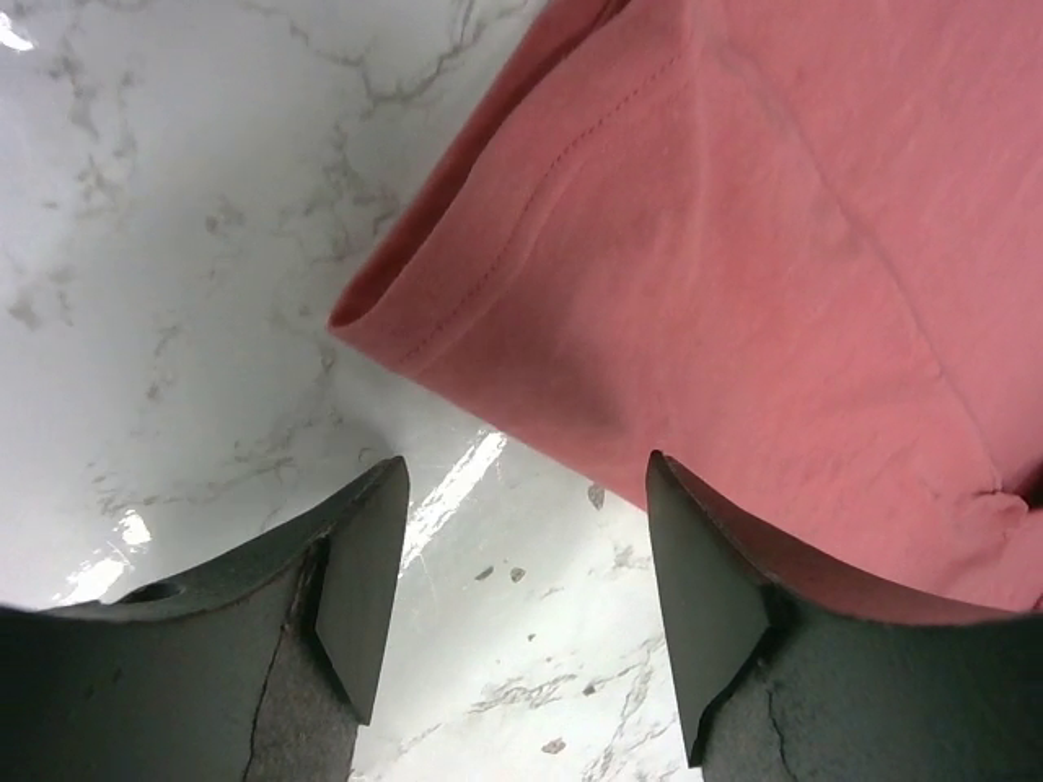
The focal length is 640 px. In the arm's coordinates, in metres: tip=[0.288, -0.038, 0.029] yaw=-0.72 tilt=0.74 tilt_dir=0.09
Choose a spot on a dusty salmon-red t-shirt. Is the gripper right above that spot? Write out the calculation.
Dusty salmon-red t-shirt: at (729, 235)
Where the gripper would land: (484, 443)
Error right in the picture ≈ 0.078 m
Error up in the picture ≈ 0.047 m
Picture right, in the arm's axes = (cos(yaw), sin(yaw)) = (cos(-0.72), sin(-0.72)) = (0.752, -0.659)
Picture up, in the arm's axes = (-sin(yaw), cos(yaw)) = (0.659, 0.752)
Move = error right * picture right + error up * picture up = 0.078 * (0.752, -0.659) + 0.047 * (0.659, 0.752) = (0.090, -0.016) m
New position = tip + move = (0.288, -0.038) + (0.090, -0.016) = (0.378, -0.054) m
Length of the move = sqrt(0.090^2 + (-0.016)^2) = 0.091 m
Lined up (within 0.02 m)? 0.091 >= 0.02, so no
